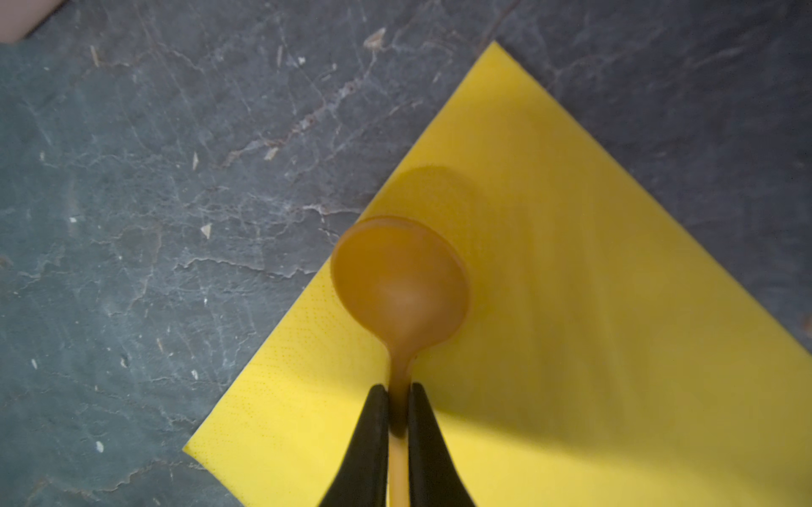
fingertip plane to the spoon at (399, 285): 9 mm
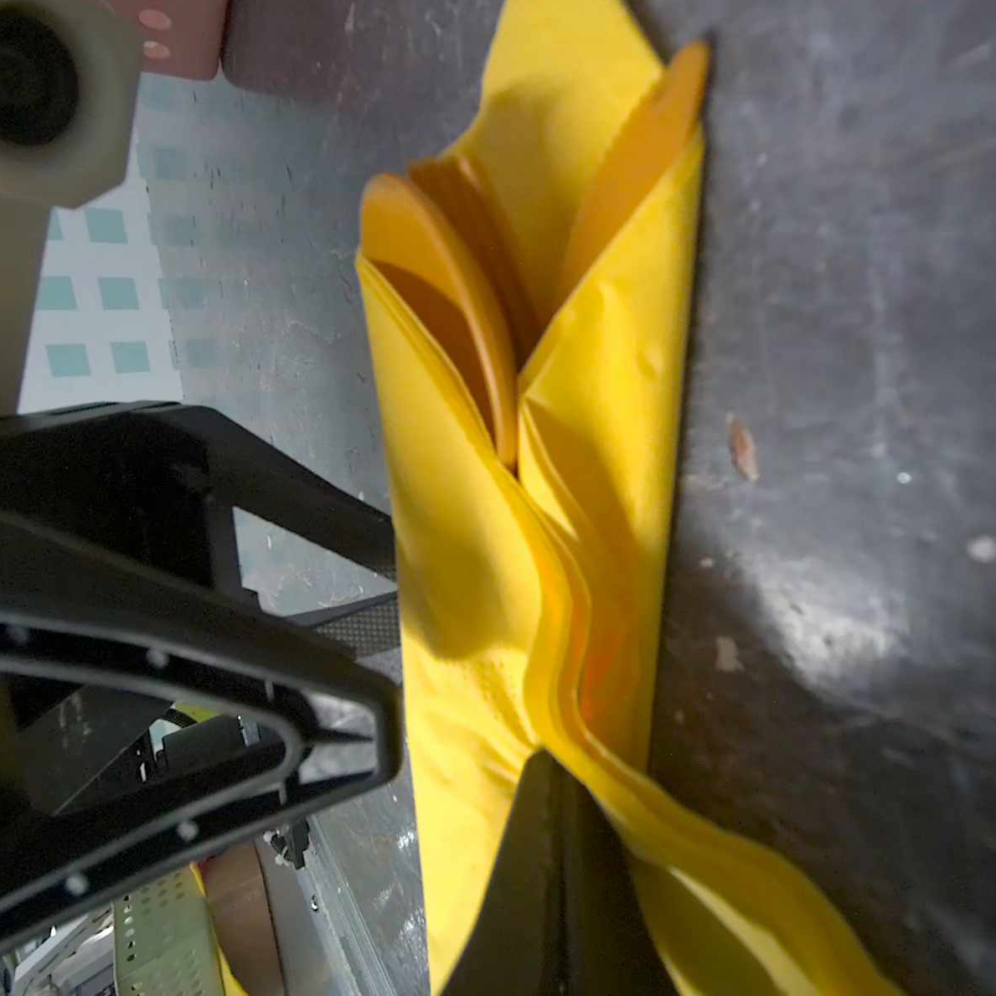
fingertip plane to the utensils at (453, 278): 22 mm
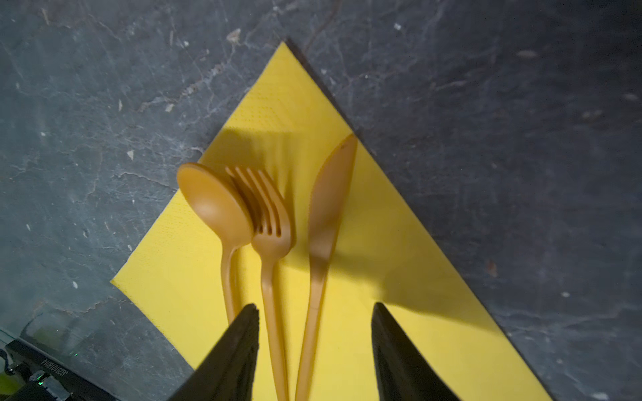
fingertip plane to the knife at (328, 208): 19 mm
